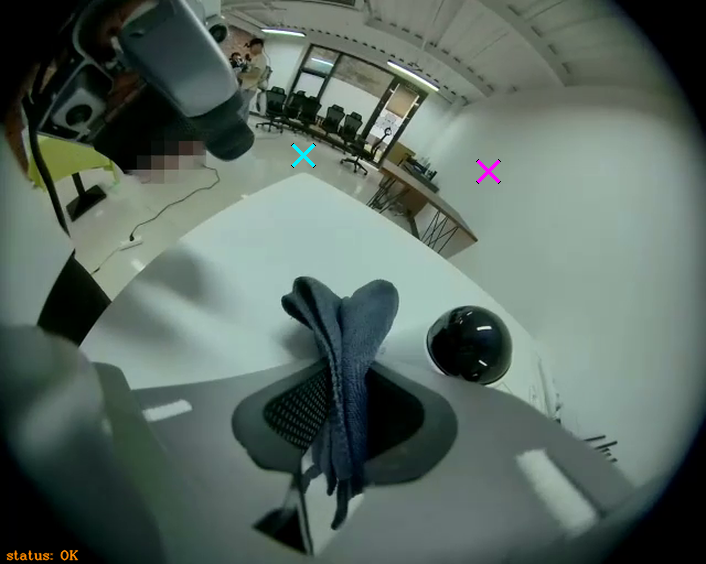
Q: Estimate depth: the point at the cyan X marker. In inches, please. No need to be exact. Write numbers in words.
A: Ninety-nine inches
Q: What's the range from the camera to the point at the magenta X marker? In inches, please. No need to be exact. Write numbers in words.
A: Fifty inches
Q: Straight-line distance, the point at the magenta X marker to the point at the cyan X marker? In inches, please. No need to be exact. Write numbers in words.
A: One hundred ten inches
